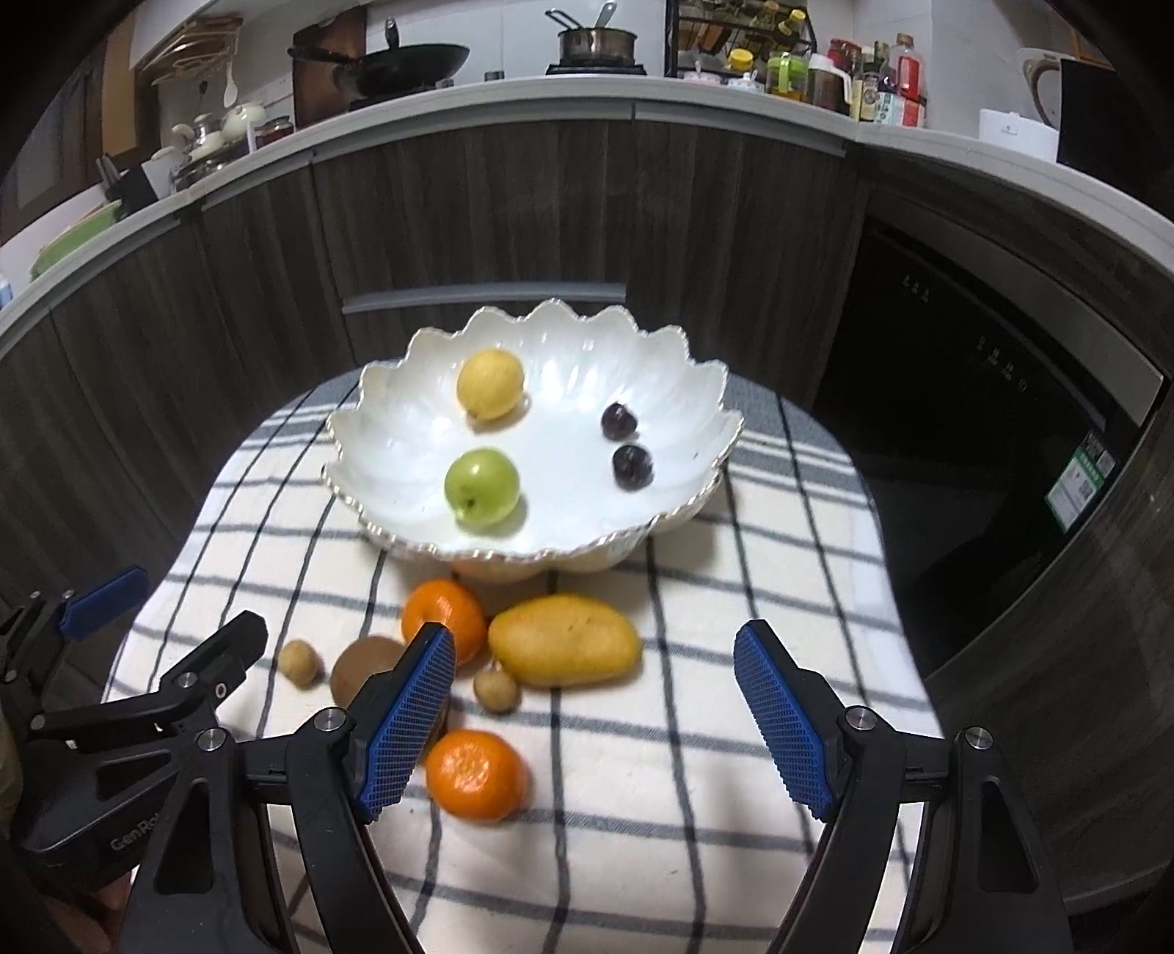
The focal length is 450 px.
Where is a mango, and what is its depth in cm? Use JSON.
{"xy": [564, 637], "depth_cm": 21.3}
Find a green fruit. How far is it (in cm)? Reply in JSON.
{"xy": [483, 488], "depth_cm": 26.5}
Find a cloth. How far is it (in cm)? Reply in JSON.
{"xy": [662, 833], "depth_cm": 17.1}
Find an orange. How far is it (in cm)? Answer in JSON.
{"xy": [478, 780], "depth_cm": 16.1}
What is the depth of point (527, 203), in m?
0.634
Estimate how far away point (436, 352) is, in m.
0.365
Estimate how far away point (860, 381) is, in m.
0.645
